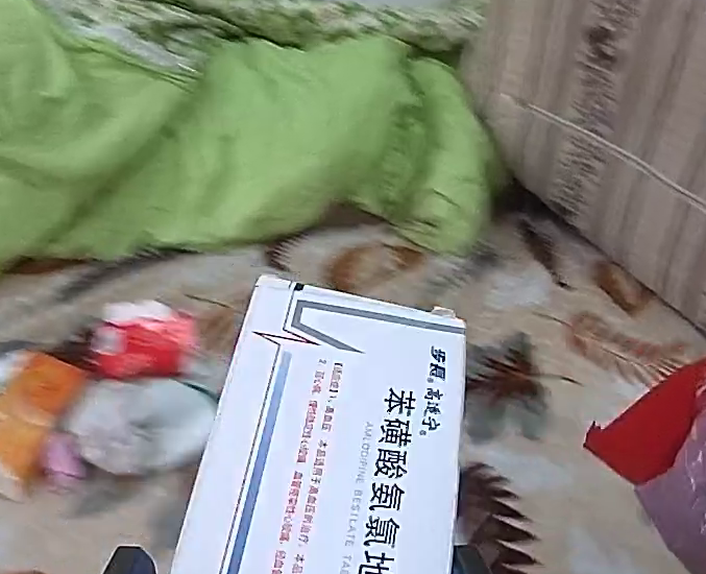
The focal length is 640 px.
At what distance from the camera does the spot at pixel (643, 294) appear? About 0.764 metres.
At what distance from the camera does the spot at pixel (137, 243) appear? About 0.700 metres.
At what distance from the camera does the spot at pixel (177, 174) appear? About 0.720 metres.
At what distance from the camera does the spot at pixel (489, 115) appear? About 0.855 metres.
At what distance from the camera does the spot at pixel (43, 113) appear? About 0.617 metres.
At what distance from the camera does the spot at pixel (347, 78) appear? About 0.812 metres.
